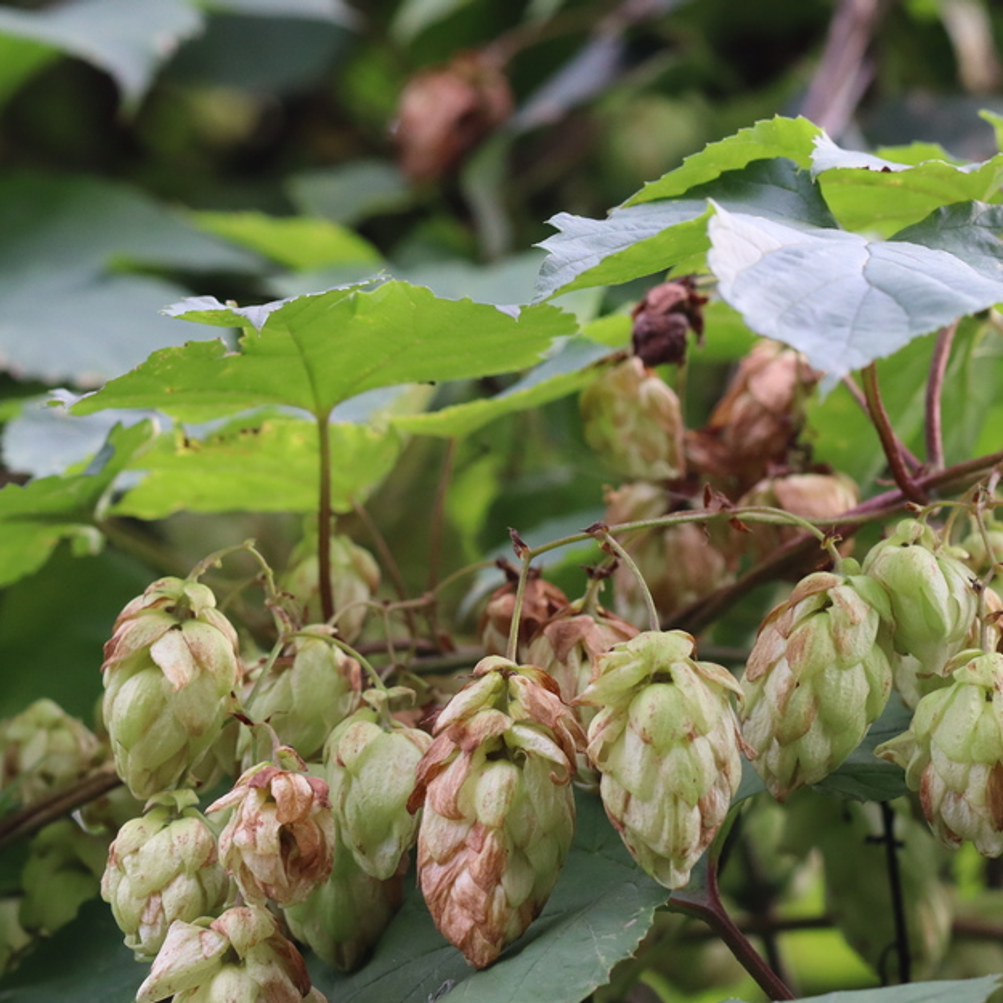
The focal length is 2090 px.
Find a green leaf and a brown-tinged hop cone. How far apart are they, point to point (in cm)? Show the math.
Green leaf: pixel (331, 350), depth ≈ 29.9 cm
Brown-tinged hop cone: pixel (495, 808), depth ≈ 25.4 cm
Gap across the image ≈ 6.7 cm
Depth gap = 29.9 - 25.4 = 4.5 cm
Total distance = √(gap across the image² + depth gap²) = √(6.7² + 4.5²) = 8.1 cm
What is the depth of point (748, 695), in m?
0.269
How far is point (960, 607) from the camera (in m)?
0.271
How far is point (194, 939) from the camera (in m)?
0.260
